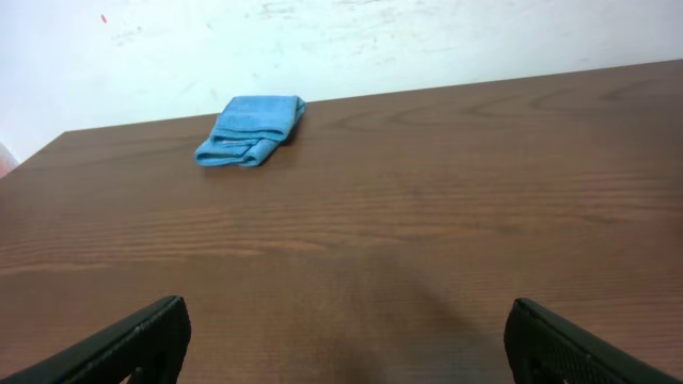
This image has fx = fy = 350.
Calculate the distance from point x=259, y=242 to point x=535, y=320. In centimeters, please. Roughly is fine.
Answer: The straight-line distance between point x=259, y=242 and point x=535, y=320 is 30 cm.
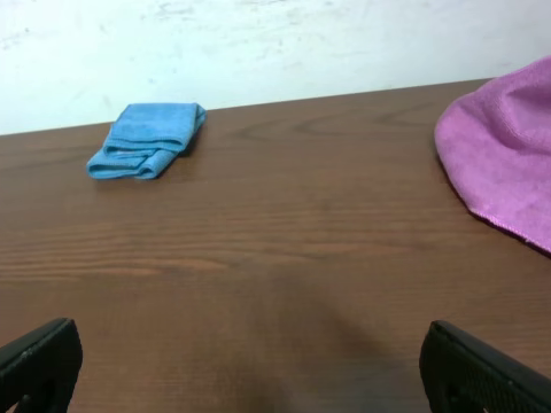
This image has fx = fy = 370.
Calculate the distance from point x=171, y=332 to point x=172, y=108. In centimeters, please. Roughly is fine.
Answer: The straight-line distance between point x=171, y=332 and point x=172, y=108 is 35 cm.
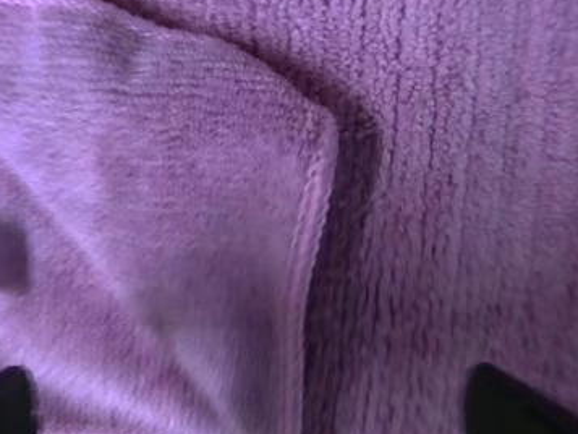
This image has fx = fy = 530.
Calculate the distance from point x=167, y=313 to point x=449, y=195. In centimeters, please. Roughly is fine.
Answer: The straight-line distance between point x=167, y=313 and point x=449, y=195 is 7 cm.
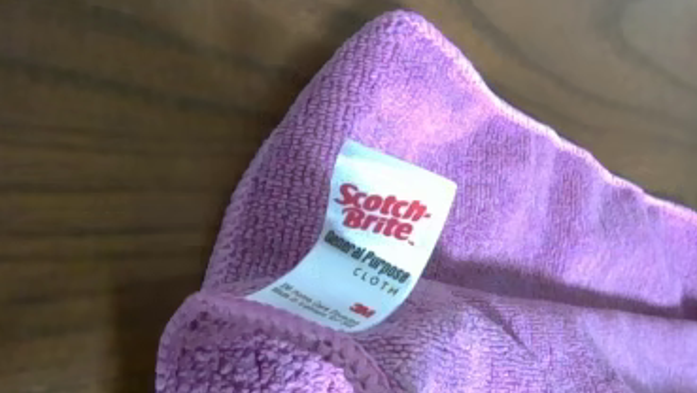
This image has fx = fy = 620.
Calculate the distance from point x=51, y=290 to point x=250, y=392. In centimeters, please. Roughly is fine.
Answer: The straight-line distance between point x=51, y=290 and point x=250, y=392 is 4 cm.
